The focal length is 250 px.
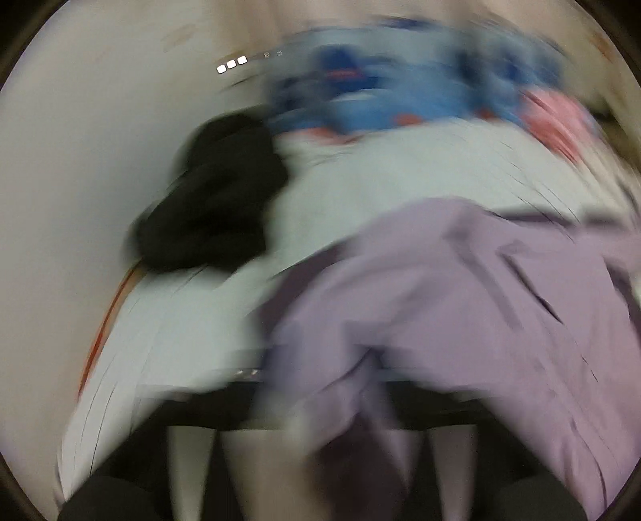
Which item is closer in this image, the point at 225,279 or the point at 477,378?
the point at 477,378

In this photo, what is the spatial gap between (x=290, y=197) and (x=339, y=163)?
0.206 m

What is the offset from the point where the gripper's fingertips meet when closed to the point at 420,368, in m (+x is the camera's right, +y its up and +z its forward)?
(0.100, -0.067, 0.089)

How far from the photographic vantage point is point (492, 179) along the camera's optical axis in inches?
18.69

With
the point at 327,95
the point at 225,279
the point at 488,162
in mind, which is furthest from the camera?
the point at 327,95

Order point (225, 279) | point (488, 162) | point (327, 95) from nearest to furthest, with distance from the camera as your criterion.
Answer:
point (225, 279) < point (488, 162) < point (327, 95)

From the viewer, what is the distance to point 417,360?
228 mm

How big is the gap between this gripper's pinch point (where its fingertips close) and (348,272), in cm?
11.6

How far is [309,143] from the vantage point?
73.5 cm

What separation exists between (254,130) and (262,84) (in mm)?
480

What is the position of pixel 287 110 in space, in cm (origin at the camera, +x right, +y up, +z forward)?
(-13.7, 61.6, 82.3)

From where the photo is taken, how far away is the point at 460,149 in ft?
1.929

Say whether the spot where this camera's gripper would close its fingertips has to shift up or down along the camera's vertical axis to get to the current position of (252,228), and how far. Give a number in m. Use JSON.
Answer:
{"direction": "up", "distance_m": 0.100}

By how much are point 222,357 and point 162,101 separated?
104.5 cm

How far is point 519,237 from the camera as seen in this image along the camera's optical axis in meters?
0.291

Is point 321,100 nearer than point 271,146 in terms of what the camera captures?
No

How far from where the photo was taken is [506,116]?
633 millimetres

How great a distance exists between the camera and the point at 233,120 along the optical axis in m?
0.569

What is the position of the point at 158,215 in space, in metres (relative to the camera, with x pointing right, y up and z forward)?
(-0.285, 0.091, 0.353)

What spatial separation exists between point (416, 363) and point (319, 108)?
911 millimetres

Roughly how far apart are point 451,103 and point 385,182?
61.4 cm

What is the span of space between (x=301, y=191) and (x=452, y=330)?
0.494m

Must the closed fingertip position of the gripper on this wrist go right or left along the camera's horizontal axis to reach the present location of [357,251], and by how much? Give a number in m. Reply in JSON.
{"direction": "right", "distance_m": 0.039}

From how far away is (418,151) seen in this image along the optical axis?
2.086ft

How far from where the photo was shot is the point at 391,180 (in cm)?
57.1

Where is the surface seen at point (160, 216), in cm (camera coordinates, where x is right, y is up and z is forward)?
(-27.9, 8.8, 35.2)

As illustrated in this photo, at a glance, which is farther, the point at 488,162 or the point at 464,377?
the point at 488,162
